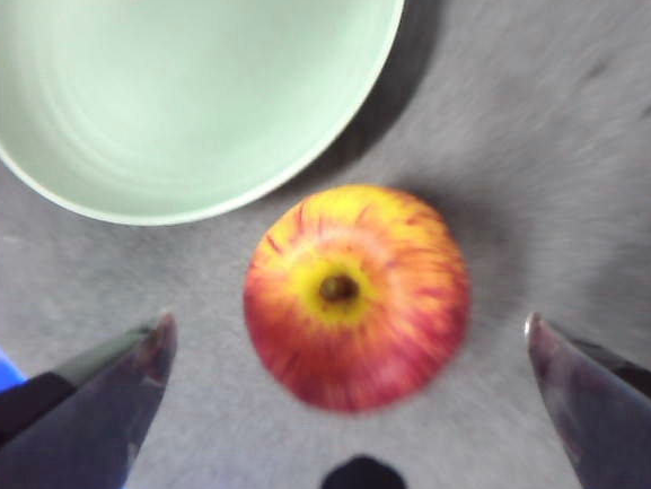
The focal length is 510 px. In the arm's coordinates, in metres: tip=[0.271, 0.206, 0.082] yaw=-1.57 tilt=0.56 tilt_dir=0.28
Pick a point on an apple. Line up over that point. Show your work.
Apple: at (358, 296)
Where the gripper would land: (358, 326)
Gap right in the image ~ -0.001 m
Gap up in the image ~ 0.008 m
Image right, in the arm's axes = (cos(yaw), sin(yaw)) = (cos(-1.57), sin(-1.57)) = (0.001, -1.000)
Image up, in the arm's axes = (-sin(yaw), cos(yaw)) = (1.000, 0.001)
Move = gap right * image right + gap up * image up = -0.001 * (0.001, -1.000) + 0.008 * (1.000, 0.001) = (0.008, 0.001) m
Goal = tip + move = (0.271, 0.206) + (0.008, 0.001) = (0.279, 0.207) m
Length of the move = sqrt(0.008**2 + 0.001**2) = 0.008 m
Lined up to begin with (within 0.02 m)? 0.008 < 0.02, so yes
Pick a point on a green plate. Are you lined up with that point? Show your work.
Green plate: at (190, 72)
Where the gripper would land: (358, 326)
Gap right in the image ~ -0.089 m
Gap up in the image ~ 0.110 m
Image right, in the arm's axes = (cos(yaw), sin(yaw)) = (cos(-1.57), sin(-1.57)) = (0.001, -1.000)
Image up, in the arm's axes = (-sin(yaw), cos(yaw)) = (1.000, 0.001)
Move = gap right * image right + gap up * image up = -0.089 * (0.001, -1.000) + 0.110 * (1.000, 0.001) = (0.110, 0.089) m
Goal = tip + move = (0.271, 0.206) + (0.110, 0.089) = (0.381, 0.295) m
Length of the move = sqrt(0.110**2 + 0.089**2) = 0.141 m
Lined up (within 0.02 m)? 0.141 >= 0.02, so no
